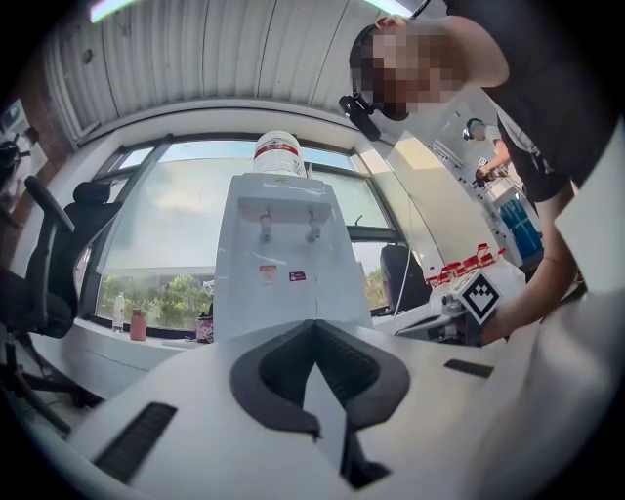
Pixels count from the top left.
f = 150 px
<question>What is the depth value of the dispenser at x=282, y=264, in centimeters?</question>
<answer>Approx. 30 centimeters</answer>
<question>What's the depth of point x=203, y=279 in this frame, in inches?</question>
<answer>Approx. 30 inches</answer>
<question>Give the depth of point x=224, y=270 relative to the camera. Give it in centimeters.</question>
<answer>Approx. 24 centimeters</answer>
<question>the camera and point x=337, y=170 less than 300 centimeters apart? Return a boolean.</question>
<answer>True</answer>
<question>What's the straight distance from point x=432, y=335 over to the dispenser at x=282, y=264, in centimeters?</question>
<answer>Approx. 30 centimeters</answer>
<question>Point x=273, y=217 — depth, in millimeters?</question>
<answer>Approx. 342 millimeters</answer>
